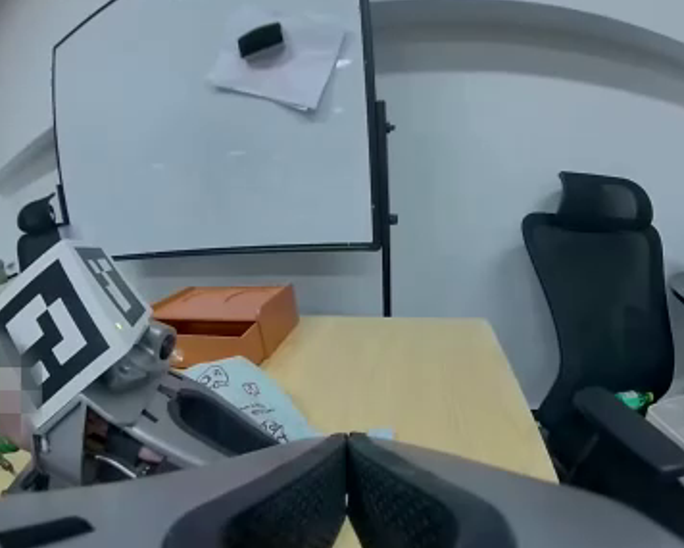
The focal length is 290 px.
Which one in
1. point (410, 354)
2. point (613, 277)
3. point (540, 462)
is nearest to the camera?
point (540, 462)

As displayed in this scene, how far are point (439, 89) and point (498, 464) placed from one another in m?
0.921

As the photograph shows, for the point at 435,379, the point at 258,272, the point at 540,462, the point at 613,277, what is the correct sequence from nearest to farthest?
the point at 540,462 → the point at 435,379 → the point at 613,277 → the point at 258,272

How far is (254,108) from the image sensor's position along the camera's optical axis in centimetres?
62.1

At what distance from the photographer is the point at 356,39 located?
528mm

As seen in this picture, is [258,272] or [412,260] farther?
[258,272]

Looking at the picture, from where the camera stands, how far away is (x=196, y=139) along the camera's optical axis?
67.4 cm

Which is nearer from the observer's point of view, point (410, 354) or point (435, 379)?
point (435, 379)

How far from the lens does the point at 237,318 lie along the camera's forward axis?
0.417m

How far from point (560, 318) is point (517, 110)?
61.0 cm

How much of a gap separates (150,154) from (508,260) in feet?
3.691

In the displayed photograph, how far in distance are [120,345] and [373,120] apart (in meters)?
0.613

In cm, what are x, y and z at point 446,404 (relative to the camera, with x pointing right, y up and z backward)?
(11.5, -14.4, -28.9)

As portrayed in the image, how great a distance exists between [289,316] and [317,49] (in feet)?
1.859

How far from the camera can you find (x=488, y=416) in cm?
26.1

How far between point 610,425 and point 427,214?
2.374ft

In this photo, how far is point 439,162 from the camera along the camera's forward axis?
0.826m

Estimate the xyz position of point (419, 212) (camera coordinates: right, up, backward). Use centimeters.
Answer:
(24.3, 19.5, -88.5)

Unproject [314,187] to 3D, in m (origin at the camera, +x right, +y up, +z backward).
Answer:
(-0.064, 0.199, -0.653)

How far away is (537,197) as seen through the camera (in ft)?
2.561

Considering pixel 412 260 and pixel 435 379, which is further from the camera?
pixel 412 260

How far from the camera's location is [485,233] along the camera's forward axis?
0.854 meters

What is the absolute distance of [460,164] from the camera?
813 mm
